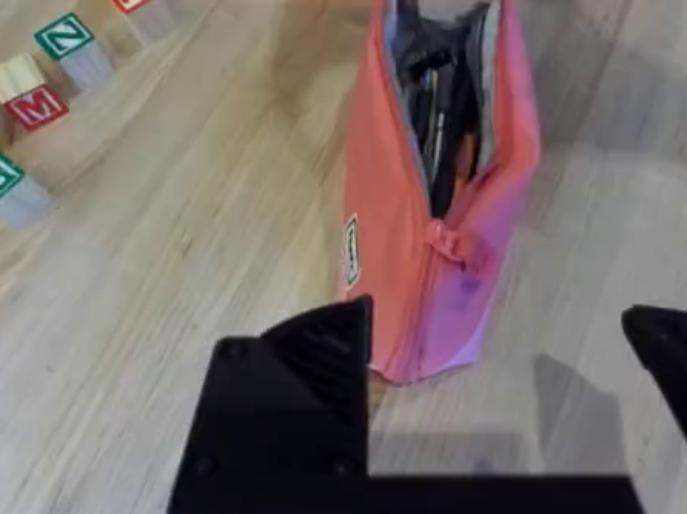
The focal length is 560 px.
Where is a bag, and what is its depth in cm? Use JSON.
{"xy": [427, 236], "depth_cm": 24.4}
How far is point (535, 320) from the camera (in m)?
0.329
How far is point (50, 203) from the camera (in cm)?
35.6
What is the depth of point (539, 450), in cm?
30.4
